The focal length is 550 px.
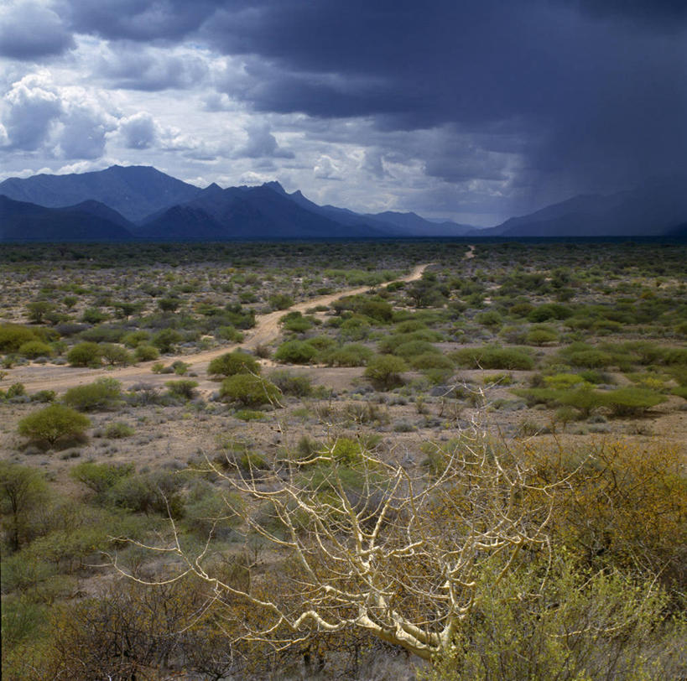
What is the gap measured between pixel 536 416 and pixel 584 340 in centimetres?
1333

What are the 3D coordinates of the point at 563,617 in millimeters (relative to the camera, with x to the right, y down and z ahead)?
(1542, 1946, 3859)

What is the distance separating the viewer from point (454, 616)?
4.10m

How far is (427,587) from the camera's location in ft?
17.6

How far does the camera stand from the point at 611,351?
2330 cm

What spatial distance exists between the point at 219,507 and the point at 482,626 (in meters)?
6.63

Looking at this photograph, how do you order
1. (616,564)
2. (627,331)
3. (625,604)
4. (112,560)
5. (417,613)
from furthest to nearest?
(627,331) > (112,560) > (616,564) > (417,613) > (625,604)

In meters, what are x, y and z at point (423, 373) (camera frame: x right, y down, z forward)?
(3.15, 1.31, 21.77)

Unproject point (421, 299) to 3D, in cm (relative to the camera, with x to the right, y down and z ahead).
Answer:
(607, -316, 4278)

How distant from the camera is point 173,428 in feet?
51.5

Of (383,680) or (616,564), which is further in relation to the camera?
(616,564)

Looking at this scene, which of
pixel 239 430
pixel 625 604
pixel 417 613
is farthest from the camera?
pixel 239 430

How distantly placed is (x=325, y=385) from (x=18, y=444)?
9.99 meters

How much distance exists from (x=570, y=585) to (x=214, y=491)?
7580 millimetres

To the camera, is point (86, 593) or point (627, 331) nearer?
point (86, 593)

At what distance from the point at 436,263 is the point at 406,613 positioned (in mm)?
73034

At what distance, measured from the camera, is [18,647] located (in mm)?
5660

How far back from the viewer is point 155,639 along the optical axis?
5789 millimetres

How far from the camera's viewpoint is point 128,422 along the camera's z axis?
16.3 meters

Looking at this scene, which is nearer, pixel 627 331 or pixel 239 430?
pixel 239 430

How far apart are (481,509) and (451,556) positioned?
91 centimetres

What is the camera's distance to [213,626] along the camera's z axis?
6.21 metres

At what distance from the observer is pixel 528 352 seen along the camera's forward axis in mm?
24000
